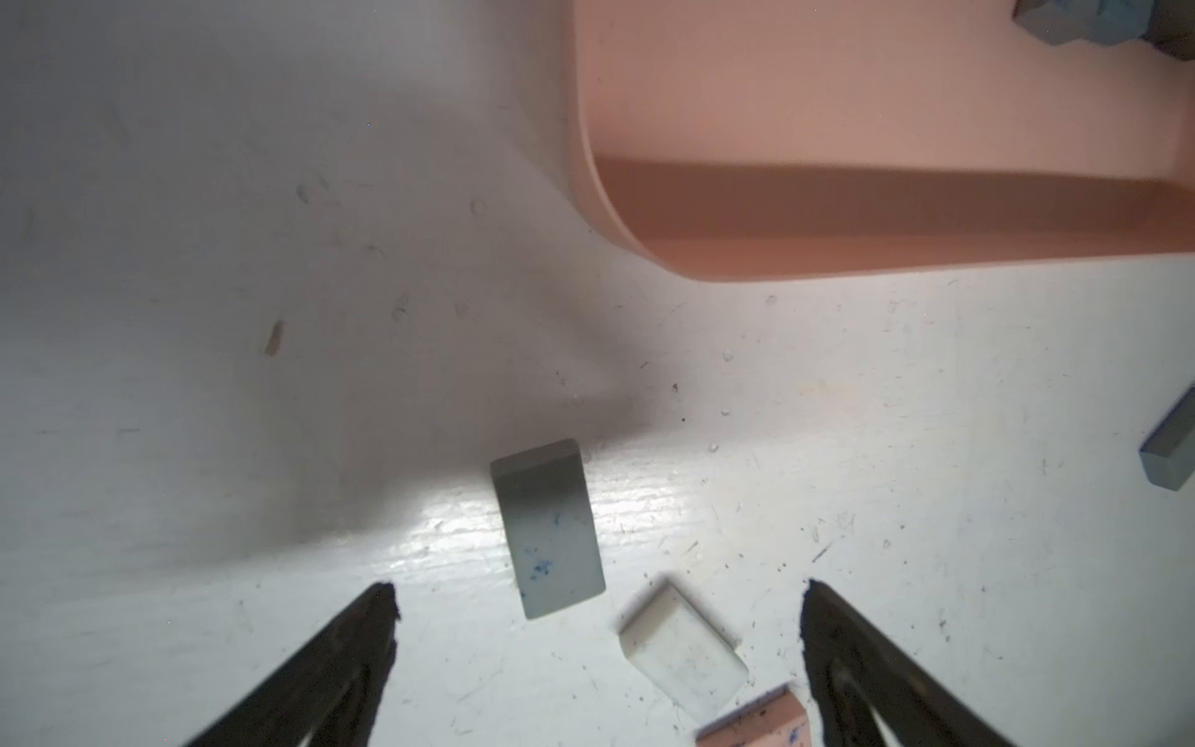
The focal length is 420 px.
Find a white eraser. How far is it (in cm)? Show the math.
Position in the image: (681, 646)
Opposite edges: (635, 605), (731, 700)
Apparent size = sqrt((731 - 635)^2 + (700 - 605)^2) = 135 px
True size: about 4.8 cm
Depth = focal length * true size / apparent size = 420 * 4.8 / 135 = 14.9 cm
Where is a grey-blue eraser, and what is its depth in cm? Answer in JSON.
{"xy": [554, 526], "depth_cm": 11.8}
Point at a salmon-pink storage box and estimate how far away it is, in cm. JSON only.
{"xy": [839, 161], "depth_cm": 12.7}
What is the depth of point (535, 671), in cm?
13.6
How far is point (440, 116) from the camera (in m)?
0.099
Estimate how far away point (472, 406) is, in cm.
11.5
